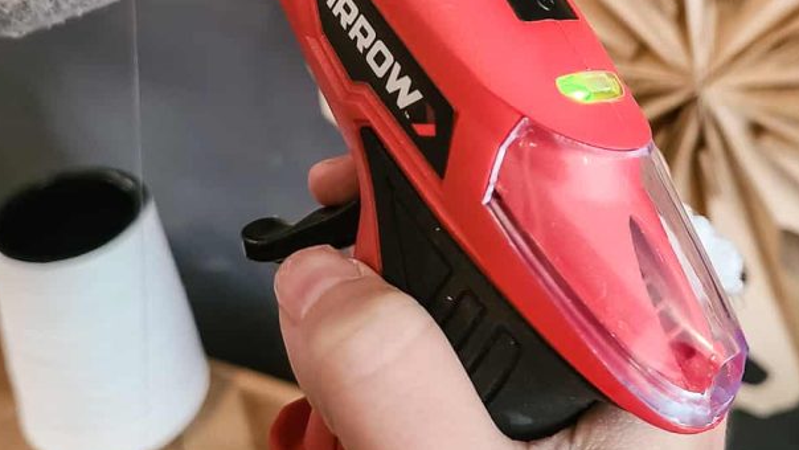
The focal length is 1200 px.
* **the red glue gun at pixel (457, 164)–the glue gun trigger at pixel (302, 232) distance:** 6.5cm
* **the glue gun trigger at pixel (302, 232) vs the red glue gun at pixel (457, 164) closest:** the red glue gun
